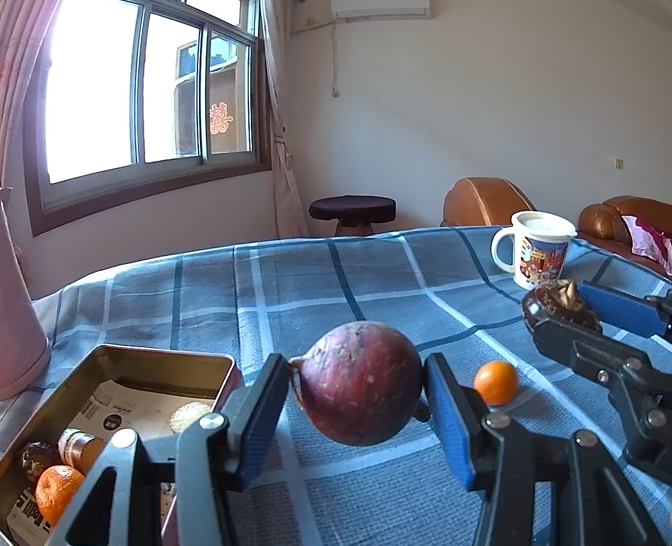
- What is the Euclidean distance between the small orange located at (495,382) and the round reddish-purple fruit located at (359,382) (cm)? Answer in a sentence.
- It comes to 15 cm.
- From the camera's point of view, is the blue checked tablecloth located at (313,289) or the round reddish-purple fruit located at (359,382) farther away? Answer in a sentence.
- My answer is the blue checked tablecloth.
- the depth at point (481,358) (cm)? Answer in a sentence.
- It's roughly 26 cm from the lens.
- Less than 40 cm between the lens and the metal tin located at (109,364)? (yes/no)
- Yes
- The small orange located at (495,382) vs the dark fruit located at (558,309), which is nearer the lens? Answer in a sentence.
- The dark fruit is the nearer one.
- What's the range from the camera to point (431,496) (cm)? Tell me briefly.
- Looks like 14 cm.
